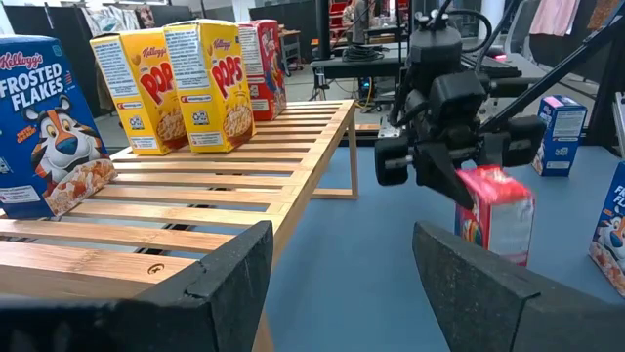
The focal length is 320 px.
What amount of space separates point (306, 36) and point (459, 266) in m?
5.52

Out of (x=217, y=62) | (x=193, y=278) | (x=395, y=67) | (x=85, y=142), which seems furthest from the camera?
(x=395, y=67)

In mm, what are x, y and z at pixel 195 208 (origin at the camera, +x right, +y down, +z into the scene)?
(-87, 22, 229)

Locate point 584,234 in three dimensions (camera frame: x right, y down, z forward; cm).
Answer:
(35.3, 7.3, 41.0)

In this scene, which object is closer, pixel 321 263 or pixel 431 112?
pixel 431 112

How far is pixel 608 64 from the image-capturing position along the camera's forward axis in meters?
0.58

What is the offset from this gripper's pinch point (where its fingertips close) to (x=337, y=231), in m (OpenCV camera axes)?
(0.023, 0.059, 0.365)

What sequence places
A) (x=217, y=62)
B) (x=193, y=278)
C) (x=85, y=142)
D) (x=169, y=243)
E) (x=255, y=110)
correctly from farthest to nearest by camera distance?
(x=255, y=110)
(x=217, y=62)
(x=85, y=142)
(x=169, y=243)
(x=193, y=278)

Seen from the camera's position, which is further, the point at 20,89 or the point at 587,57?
the point at 587,57

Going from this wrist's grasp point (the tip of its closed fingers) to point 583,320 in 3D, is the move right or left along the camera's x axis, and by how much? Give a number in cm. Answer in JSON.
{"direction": "right", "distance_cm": 2.9}

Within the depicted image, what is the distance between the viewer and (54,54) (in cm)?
23.8

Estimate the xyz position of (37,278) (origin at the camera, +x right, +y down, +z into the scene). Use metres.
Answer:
(-0.166, 0.059, 0.187)

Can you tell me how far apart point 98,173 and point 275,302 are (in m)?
0.23

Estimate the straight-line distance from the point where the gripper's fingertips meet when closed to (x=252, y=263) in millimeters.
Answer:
39

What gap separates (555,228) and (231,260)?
19.53 inches

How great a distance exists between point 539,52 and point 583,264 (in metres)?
5.58

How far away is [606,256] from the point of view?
0.34m

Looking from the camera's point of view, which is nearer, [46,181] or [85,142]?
[46,181]

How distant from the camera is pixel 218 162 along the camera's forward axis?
0.31 m

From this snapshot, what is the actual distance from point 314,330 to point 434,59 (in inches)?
13.04

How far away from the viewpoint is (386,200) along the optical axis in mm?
535

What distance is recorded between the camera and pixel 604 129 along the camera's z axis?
2.008 ft

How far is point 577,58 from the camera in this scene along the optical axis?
58.2 centimetres

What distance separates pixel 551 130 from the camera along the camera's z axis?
1.683 feet

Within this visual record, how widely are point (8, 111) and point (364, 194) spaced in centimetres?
46.5

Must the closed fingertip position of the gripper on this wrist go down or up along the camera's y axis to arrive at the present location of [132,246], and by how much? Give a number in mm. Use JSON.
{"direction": "down", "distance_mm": 24}

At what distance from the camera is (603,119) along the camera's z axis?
609 mm
